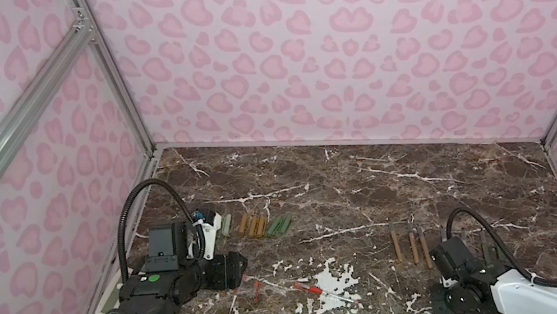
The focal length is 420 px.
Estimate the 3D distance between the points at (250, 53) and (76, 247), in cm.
60.8
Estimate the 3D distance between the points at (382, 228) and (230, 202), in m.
0.402
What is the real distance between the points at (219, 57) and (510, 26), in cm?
71.2
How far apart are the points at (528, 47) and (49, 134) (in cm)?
110.8
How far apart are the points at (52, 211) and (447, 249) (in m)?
0.790
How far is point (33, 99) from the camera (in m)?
0.765
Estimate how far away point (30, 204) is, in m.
0.796
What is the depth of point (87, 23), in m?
0.927
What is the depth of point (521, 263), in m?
0.987
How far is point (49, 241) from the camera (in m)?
0.863
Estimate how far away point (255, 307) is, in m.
0.921
